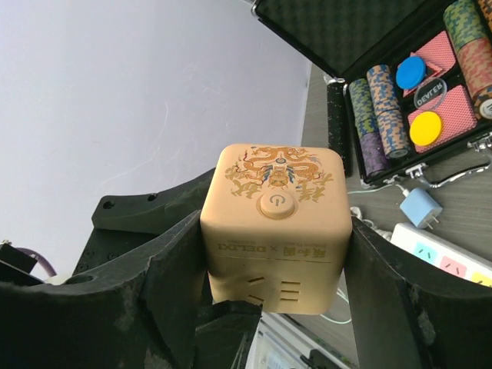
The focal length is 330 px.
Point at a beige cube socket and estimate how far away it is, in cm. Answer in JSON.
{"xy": [275, 218], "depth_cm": 12.1}
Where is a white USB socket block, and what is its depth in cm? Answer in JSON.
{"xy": [420, 242], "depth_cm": 45.8}
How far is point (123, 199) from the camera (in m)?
0.23
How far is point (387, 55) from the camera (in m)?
0.55
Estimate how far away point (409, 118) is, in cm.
50.5
